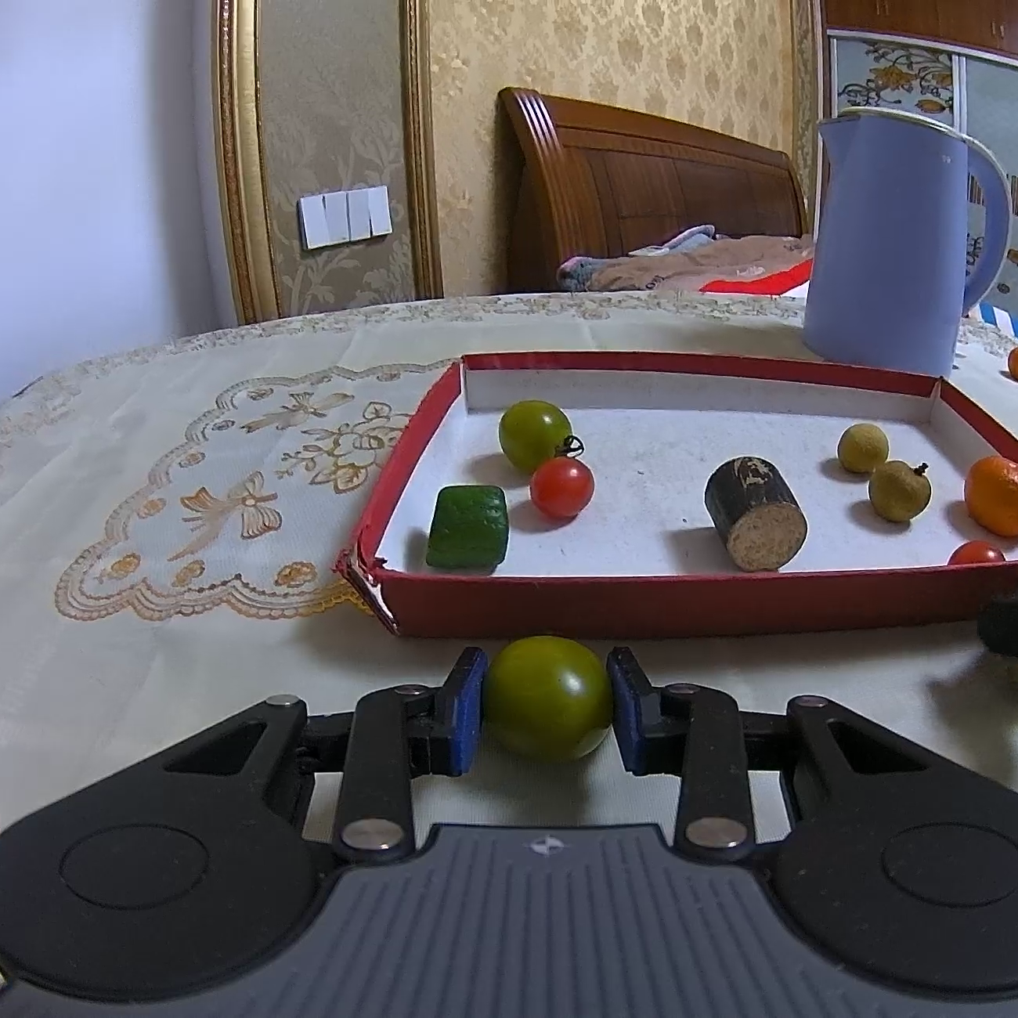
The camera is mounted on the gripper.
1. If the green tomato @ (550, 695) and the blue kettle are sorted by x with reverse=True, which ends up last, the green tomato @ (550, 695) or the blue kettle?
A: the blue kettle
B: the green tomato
B: the green tomato
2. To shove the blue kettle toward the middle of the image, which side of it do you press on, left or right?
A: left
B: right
B: right
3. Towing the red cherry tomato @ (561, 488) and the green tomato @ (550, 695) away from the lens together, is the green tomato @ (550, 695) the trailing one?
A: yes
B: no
A: yes
